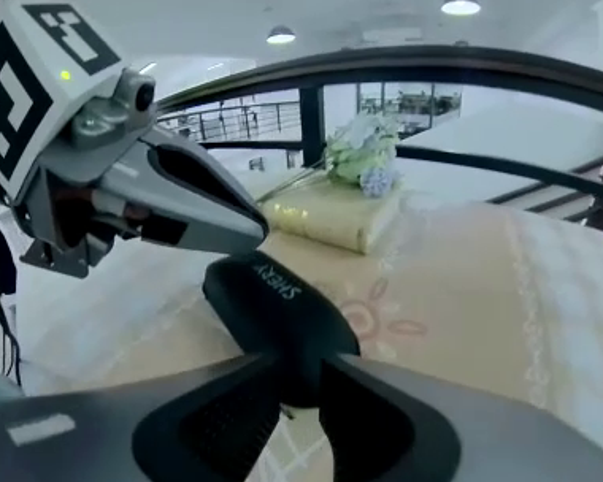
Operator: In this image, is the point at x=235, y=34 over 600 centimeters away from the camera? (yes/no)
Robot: no
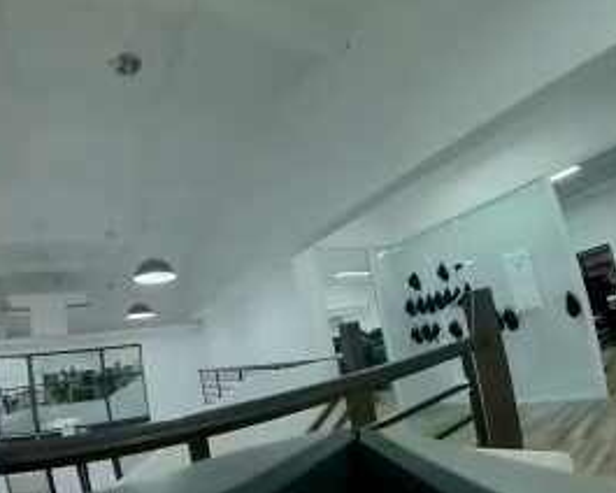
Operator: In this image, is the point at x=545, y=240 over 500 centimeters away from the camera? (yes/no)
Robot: no
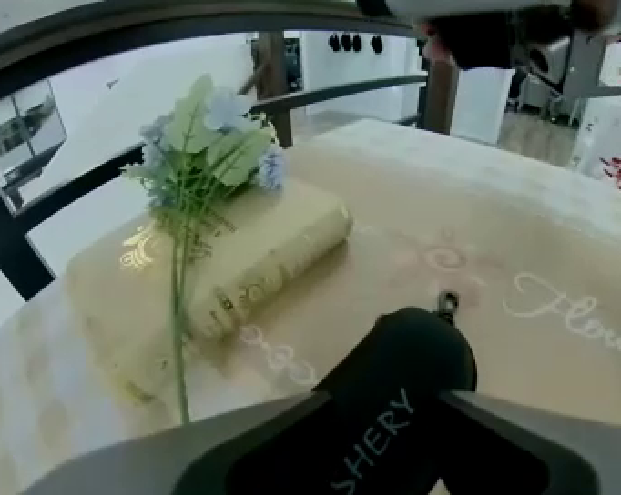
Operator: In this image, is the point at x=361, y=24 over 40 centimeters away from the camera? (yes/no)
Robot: yes
